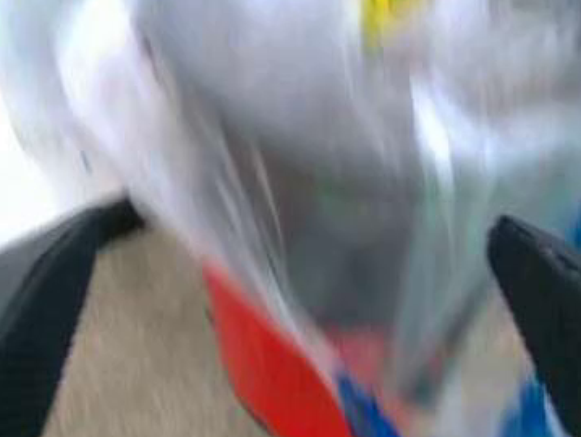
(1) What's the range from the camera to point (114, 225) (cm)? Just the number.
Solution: 61.4
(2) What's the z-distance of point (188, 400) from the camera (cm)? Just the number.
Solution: 52.7
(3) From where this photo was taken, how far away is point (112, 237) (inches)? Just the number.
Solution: 24.3
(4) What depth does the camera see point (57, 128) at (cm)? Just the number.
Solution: 38.8
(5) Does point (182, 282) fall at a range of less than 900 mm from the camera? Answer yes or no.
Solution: yes
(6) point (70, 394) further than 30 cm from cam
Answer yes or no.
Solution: yes
